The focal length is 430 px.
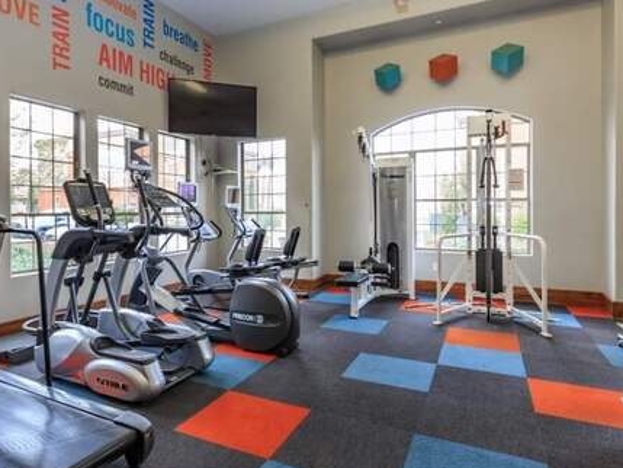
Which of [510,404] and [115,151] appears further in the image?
[115,151]

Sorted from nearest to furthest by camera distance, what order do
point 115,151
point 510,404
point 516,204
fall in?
point 510,404 → point 115,151 → point 516,204

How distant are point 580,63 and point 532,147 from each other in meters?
1.22

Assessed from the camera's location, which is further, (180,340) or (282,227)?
(282,227)

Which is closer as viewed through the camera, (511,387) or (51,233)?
(511,387)

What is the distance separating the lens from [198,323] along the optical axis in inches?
181

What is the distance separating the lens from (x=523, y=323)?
5.39m

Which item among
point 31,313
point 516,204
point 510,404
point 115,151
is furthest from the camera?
point 516,204

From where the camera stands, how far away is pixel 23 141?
4.37 m

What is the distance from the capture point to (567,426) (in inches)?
117

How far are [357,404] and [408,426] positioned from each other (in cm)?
38

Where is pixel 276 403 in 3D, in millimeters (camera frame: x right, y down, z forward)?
(-261, 1162, 3069)

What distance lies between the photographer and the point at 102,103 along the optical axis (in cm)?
522

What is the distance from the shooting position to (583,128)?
6.41 meters

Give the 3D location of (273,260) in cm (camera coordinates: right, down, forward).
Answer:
(-49, 32, 534)

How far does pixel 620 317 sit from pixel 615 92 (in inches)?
105

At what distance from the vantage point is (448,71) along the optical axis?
6746 millimetres

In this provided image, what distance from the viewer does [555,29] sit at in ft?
21.0

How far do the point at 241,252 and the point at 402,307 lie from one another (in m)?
2.79

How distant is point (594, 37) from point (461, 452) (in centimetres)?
606

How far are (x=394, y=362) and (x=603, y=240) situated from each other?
4.04 meters

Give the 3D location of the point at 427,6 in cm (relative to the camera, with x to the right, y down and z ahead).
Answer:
(163, -329, 640)

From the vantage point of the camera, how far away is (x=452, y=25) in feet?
22.3
